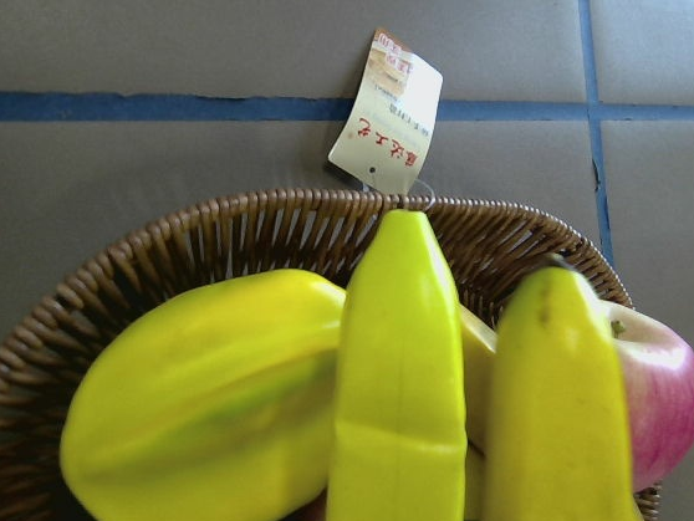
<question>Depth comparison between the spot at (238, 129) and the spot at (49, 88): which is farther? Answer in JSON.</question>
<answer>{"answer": "spot at (238, 129)"}</answer>
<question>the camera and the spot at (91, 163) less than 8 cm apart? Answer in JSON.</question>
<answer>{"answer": false}</answer>
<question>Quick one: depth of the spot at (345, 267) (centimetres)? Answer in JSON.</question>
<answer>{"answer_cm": 22.8}</answer>
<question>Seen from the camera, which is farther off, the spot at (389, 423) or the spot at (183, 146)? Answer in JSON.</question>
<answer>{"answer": "spot at (183, 146)"}</answer>
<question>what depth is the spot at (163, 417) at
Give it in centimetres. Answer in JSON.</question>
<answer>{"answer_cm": 14.6}</answer>
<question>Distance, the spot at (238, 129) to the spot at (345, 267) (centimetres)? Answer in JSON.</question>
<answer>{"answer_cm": 6.9}</answer>
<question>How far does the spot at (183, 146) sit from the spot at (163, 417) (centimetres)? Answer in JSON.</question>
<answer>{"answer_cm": 10.9}</answer>
